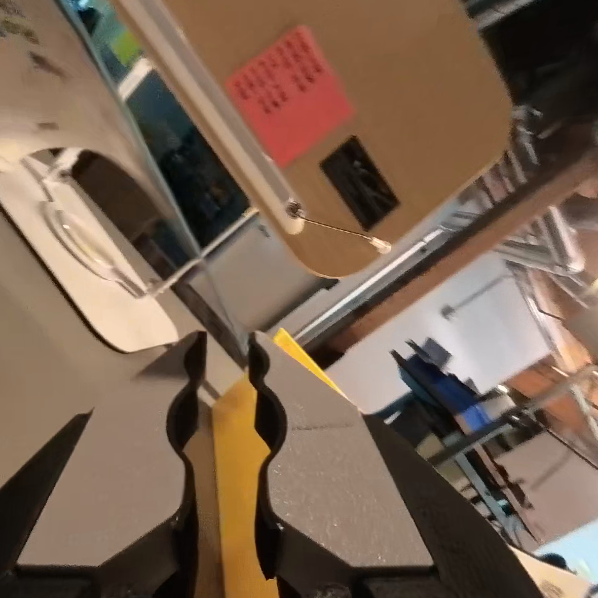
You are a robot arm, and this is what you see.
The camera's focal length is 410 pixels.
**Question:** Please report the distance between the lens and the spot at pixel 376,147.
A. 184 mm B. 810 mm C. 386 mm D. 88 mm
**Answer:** C

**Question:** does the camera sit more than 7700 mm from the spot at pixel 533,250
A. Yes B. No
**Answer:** B

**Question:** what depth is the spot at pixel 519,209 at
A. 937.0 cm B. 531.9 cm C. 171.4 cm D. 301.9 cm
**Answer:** D

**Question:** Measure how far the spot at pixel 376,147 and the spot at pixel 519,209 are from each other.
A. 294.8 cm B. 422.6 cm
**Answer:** A

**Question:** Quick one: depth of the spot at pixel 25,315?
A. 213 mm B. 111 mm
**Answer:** A

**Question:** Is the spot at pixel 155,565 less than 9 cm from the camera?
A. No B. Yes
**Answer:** B

